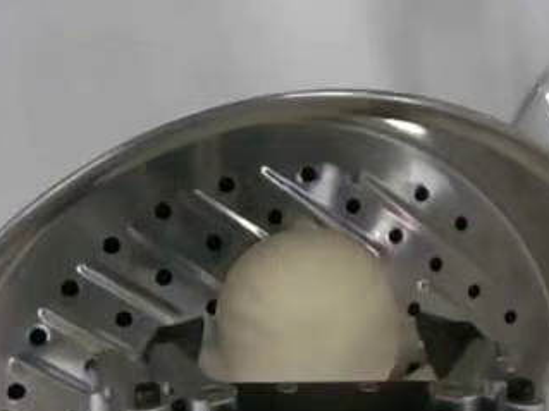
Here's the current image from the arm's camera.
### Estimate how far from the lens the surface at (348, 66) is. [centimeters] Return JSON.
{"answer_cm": 39.9}

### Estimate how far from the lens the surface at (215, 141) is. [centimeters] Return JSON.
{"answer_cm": 23.1}

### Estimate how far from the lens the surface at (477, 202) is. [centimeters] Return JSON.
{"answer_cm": 25.7}

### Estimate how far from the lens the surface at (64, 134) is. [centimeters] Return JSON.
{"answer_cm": 36.2}

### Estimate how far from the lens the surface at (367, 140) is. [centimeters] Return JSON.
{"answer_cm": 24.4}

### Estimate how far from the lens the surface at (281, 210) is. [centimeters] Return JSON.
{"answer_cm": 24.2}

